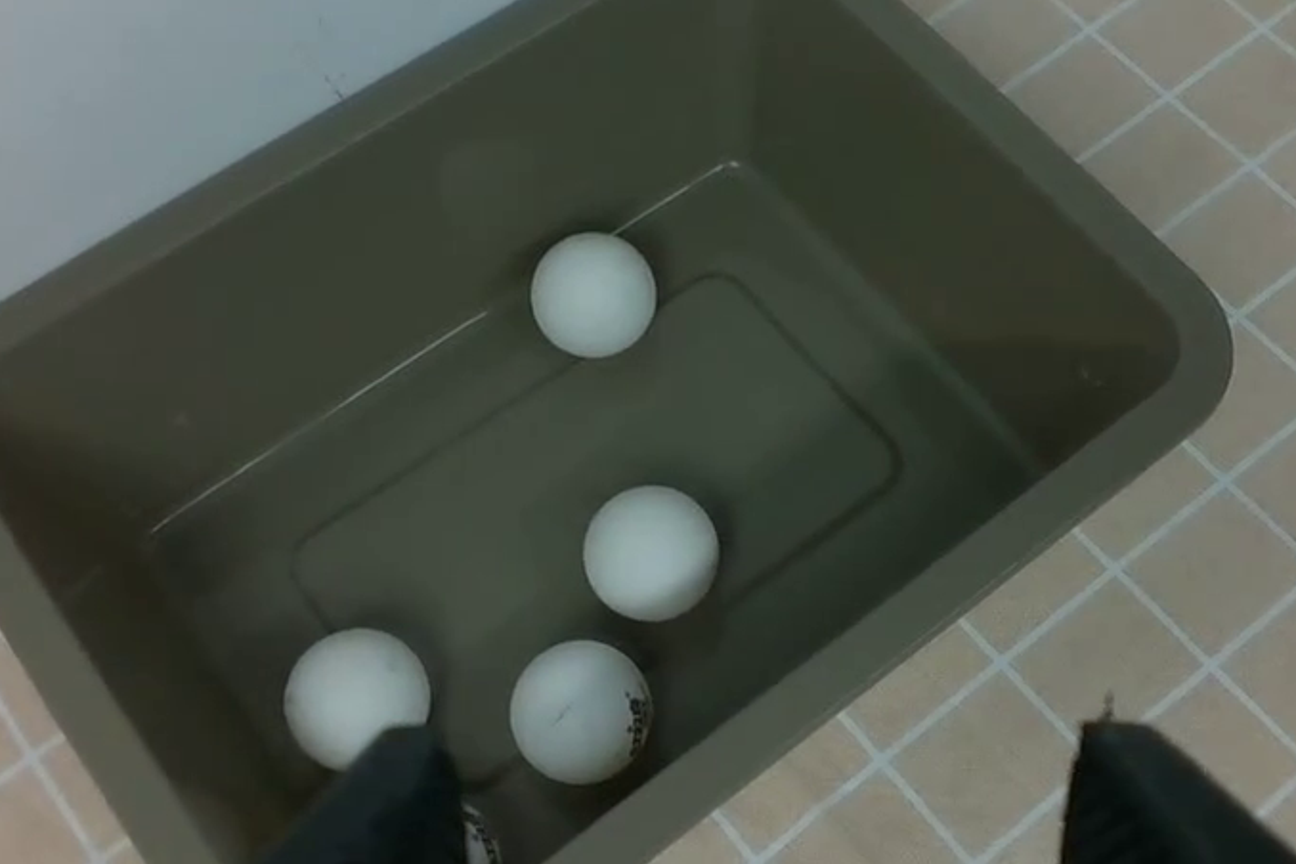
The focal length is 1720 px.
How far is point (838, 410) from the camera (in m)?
0.56
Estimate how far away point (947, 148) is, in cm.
51.2
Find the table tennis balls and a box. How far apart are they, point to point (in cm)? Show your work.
Table tennis balls: at (650, 549), depth ≈ 49.0 cm
Box: at (1119, 444), depth ≈ 44.7 cm
Offset in the image plane ≈ 12.7 cm
Depth offset = 49.0 − 44.7 = 4.3 cm
Straight-line distance = √(offset in the image plane² + depth offset²) = √(12.7² + 4.3²) = 13.4 cm
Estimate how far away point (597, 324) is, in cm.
54.0
